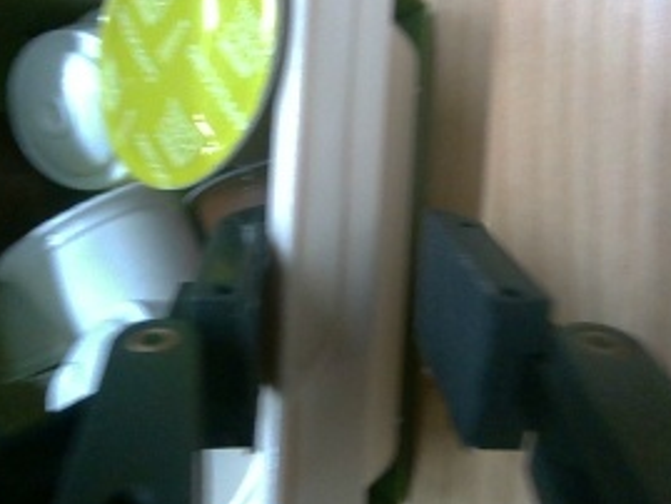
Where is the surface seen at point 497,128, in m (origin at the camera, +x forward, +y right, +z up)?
(0.131, 0.038, 0.030)

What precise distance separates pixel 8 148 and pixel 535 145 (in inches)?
4.78

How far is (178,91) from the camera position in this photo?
0.285 feet

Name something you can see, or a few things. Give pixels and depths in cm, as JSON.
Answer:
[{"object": "lime foil-lidded capsule", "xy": [190, 56], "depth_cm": 8.5}]

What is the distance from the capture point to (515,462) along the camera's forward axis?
11.7cm

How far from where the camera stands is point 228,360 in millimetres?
72

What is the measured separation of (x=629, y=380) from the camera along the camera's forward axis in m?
0.066

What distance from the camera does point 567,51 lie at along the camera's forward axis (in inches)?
4.58

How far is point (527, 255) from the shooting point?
12.4 cm

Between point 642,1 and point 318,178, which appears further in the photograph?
point 642,1

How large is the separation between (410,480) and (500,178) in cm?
8.7

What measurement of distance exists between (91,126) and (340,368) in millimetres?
69

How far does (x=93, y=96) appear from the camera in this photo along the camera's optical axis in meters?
0.103

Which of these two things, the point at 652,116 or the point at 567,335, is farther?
the point at 652,116

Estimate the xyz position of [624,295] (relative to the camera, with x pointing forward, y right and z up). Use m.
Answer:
(0.106, 0.054, -0.008)

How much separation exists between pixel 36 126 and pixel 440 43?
105 millimetres

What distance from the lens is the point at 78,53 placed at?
104mm

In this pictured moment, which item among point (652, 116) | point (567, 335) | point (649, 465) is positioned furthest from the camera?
point (652, 116)
